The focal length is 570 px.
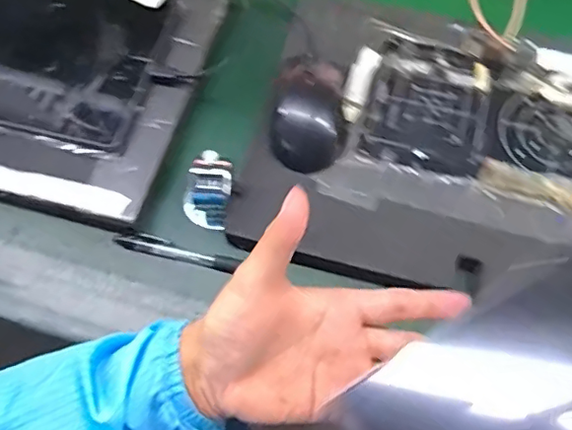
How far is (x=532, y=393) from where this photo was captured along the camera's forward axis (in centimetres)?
108.4

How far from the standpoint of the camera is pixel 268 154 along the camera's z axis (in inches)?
18.92

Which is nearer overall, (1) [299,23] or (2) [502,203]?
(2) [502,203]

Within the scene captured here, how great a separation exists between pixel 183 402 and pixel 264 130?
9.22 inches

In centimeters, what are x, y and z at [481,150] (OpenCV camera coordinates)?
(16.5, -5.5, 47.9)

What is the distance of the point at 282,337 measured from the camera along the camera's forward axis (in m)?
0.34

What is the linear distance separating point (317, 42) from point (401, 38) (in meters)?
0.08

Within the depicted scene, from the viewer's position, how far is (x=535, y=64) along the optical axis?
0.51m

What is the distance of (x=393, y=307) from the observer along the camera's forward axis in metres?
0.34

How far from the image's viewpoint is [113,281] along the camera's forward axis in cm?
46.8

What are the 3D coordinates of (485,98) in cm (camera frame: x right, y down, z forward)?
(17.6, -10.3, 49.8)

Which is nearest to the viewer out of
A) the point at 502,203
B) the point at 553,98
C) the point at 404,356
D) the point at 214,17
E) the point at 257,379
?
the point at 257,379

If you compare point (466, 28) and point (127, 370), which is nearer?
point (127, 370)

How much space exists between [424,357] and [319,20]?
80.2cm

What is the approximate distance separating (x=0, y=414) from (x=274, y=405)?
6.66 inches

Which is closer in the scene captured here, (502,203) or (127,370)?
(127,370)

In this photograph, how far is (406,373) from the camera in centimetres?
112.6

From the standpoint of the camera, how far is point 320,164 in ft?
1.56

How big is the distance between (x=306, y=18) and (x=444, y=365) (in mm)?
840

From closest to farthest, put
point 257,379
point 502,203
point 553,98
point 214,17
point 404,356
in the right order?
point 257,379
point 502,203
point 553,98
point 214,17
point 404,356

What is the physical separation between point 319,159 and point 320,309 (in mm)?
170

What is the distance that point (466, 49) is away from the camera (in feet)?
1.70

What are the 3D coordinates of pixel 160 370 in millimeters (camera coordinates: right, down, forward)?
(-78, 96, 350)
